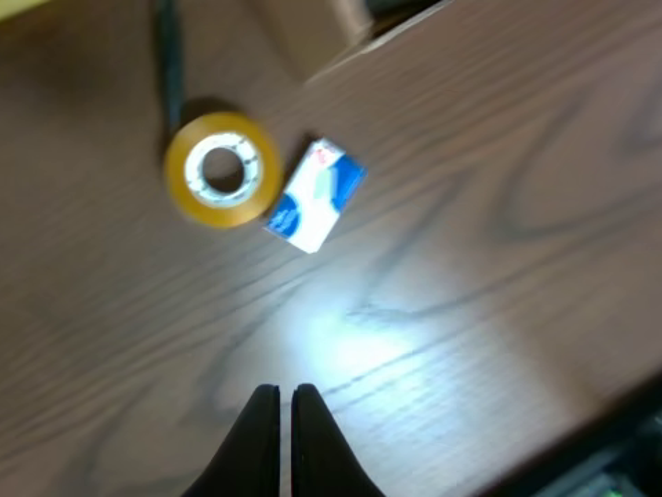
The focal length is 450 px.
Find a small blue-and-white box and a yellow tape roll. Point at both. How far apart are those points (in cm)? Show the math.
Small blue-and-white box: pixel (327, 178), depth: about 22.8 cm
Yellow tape roll: pixel (222, 130), depth: about 21.4 cm
Gap across the image: about 5.5 cm
Depth gap = 22.8 - 21.4 = 1.4 cm
Straight-line distance = sqrt(gap across the image^2 + depth gap^2) = sqrt(5.5^2 + 1.4^2) = 5.7 cm
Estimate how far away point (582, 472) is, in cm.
28.9
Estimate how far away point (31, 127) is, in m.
0.218
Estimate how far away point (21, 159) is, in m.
0.220
